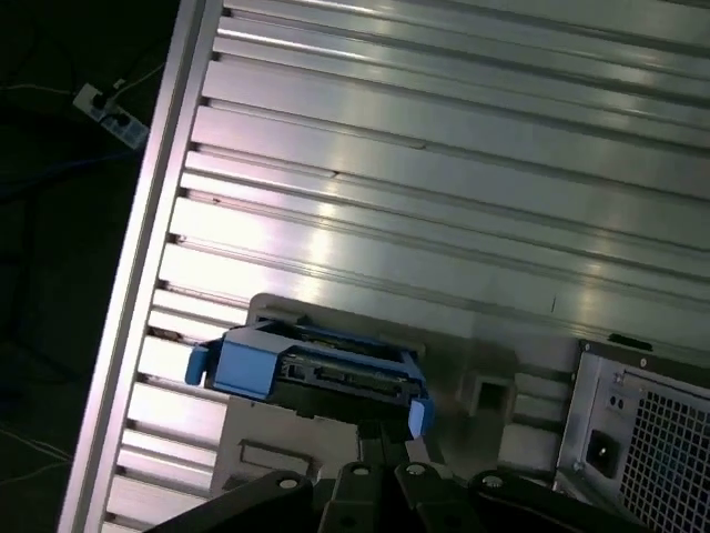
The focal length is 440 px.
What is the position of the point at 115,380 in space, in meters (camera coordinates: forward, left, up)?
(0.371, 0.201, -0.092)

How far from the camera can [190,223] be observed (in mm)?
371

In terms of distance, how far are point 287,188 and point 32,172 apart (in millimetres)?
1217

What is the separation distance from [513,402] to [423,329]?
0.09 meters

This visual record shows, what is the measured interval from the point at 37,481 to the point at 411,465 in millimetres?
1487

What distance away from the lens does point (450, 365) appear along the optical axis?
0.35 meters

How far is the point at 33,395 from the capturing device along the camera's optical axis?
1197 millimetres

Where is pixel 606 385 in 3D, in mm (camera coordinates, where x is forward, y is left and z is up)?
(322, -187, -84)

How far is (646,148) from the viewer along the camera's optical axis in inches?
13.84

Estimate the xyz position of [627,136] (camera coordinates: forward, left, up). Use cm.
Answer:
(35.3, -22.3, 11.0)

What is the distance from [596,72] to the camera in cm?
35.6

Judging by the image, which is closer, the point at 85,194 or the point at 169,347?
the point at 169,347

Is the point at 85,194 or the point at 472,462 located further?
the point at 85,194

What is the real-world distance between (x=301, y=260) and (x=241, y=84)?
159mm

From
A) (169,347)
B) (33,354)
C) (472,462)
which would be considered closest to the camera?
(472,462)

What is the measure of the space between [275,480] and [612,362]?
296 millimetres

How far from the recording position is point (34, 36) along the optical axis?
125.1 cm

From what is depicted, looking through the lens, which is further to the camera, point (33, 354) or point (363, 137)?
point (33, 354)

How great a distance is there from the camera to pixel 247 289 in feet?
1.20

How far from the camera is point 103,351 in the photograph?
1.209 ft

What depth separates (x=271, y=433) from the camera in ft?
1.15

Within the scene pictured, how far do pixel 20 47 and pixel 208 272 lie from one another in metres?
1.37

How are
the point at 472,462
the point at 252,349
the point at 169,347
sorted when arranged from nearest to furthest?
the point at 252,349
the point at 472,462
the point at 169,347
